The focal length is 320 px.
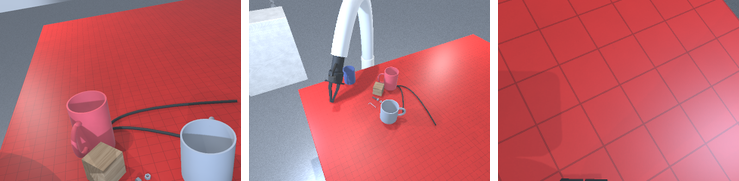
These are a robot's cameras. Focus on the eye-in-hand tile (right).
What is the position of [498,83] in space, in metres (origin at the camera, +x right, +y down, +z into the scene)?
(-0.059, -0.004, 0.153)

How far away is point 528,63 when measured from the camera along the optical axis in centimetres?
16.1

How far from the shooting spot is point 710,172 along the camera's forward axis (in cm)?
16.2

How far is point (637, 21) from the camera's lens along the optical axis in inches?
7.36

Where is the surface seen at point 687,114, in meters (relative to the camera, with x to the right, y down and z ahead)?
(0.036, 0.012, 0.171)

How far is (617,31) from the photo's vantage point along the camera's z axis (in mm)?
181

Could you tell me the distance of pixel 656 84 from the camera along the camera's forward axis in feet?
0.569

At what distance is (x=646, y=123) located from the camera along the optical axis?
0.537ft

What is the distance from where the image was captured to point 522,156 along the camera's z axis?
5.65 inches

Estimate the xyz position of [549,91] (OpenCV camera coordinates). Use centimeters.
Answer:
(-3.5, 0.1, 15.8)

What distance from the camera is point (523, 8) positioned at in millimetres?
172

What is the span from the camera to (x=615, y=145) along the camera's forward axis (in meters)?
0.156
